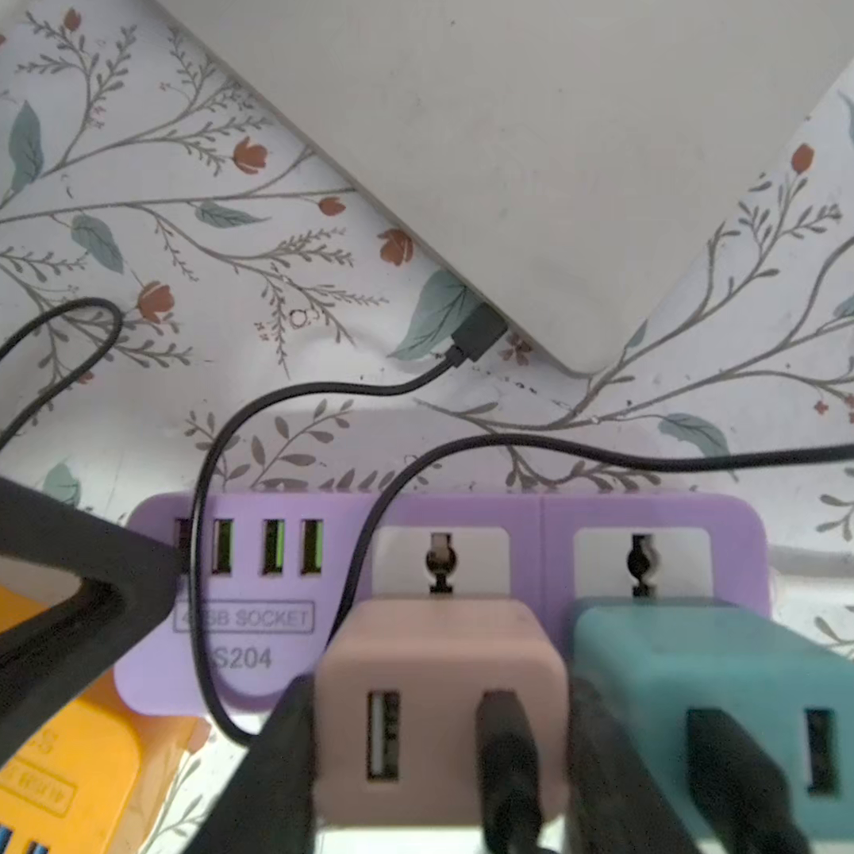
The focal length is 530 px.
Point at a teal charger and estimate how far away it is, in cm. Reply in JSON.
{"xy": [667, 657], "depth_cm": 9.6}
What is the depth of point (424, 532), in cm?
13.3
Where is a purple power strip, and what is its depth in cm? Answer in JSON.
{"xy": [270, 613], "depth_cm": 13.0}
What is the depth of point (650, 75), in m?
0.163
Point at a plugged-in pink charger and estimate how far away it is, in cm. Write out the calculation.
Location: (413, 660)
Edges: (315, 711), (567, 711)
Size in the image = 567 - 315 = 252 px
Real size: about 4.1 cm
Distance = focal length * real size / size in the image = 530 * 4.1 / 252 = 8.6 cm
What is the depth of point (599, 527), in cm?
13.3
